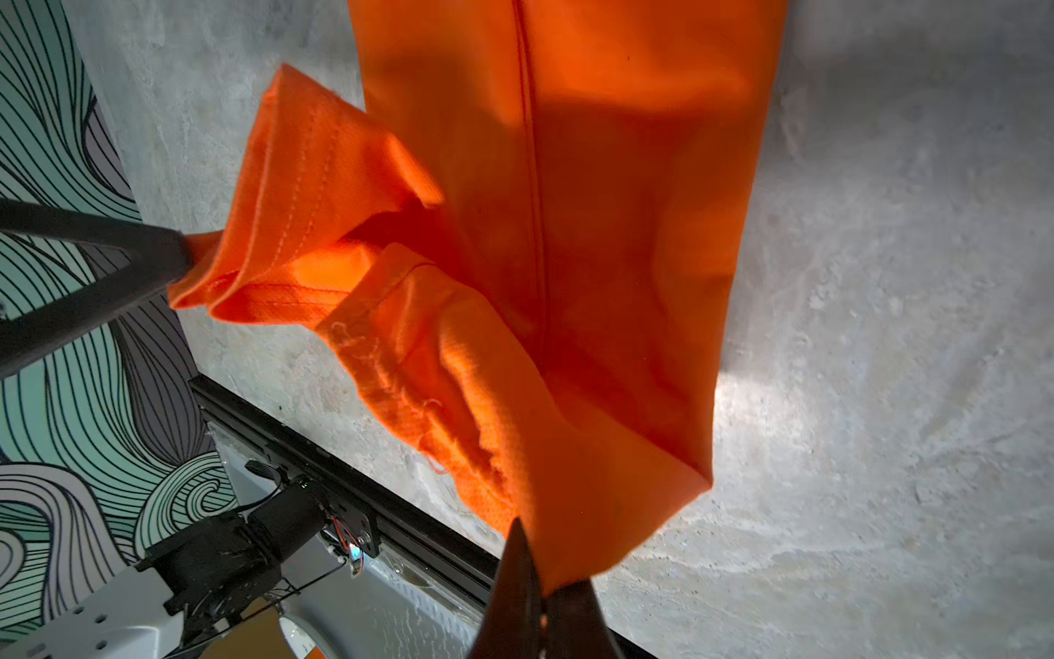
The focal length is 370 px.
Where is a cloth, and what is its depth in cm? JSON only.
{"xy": [495, 232], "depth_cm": 16.8}
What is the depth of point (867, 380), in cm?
14.7
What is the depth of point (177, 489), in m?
0.573
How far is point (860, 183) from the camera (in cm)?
12.8
